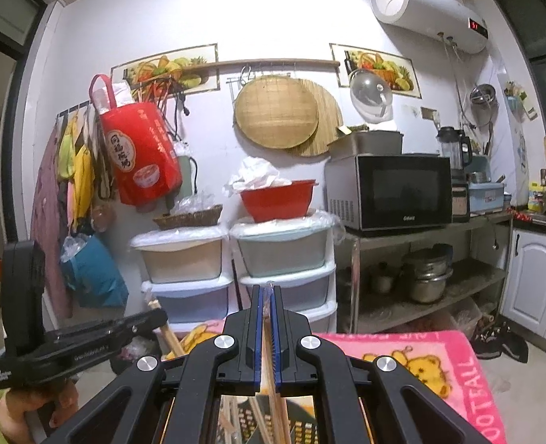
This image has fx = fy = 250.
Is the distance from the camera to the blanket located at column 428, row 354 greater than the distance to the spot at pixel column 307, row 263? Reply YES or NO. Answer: NO
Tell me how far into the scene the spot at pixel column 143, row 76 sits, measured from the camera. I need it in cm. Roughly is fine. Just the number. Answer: 95
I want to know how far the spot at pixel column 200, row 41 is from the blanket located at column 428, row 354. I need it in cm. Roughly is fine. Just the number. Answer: 155
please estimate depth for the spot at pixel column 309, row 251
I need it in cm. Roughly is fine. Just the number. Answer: 80
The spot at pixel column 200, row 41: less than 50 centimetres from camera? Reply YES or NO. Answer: NO
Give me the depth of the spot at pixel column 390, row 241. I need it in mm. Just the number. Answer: 789
